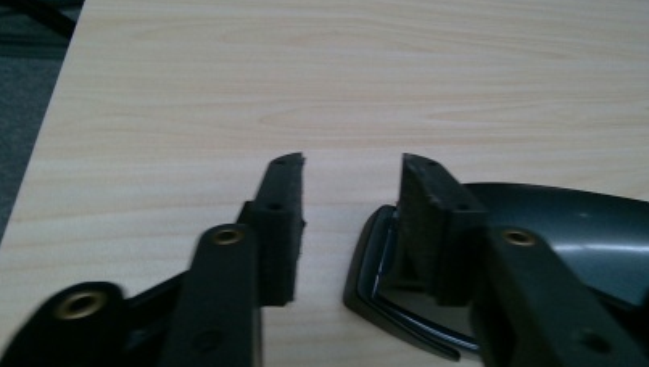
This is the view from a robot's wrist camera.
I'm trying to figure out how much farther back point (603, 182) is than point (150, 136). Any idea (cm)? Depth difference is 3.2 cm.
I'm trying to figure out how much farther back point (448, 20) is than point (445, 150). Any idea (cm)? Depth difference is 7.2 cm.
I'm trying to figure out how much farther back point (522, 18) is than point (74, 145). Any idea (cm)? Depth difference is 12.6 cm.
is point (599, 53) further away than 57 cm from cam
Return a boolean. false
